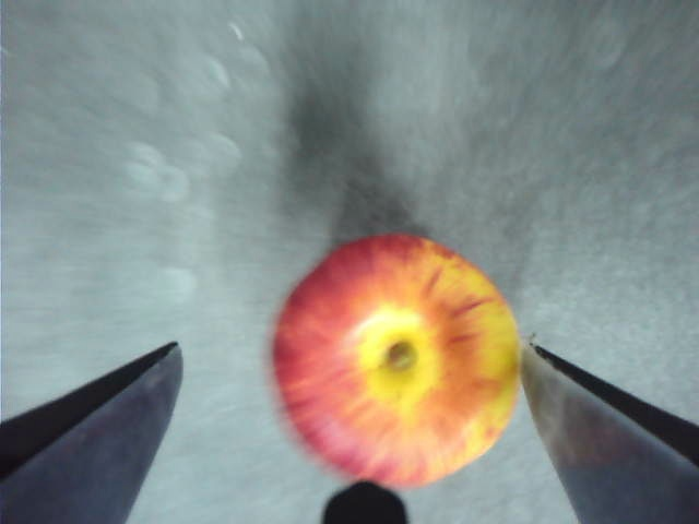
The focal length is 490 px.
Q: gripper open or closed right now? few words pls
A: Open, fingers spread apart
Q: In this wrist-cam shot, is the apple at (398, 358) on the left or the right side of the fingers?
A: right
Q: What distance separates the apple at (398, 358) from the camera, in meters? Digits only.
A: 0.131
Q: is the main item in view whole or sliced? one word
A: Whole
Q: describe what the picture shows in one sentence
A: A red and yellow apple sits on a grey surface, with gripper fingers visible on the left and right.
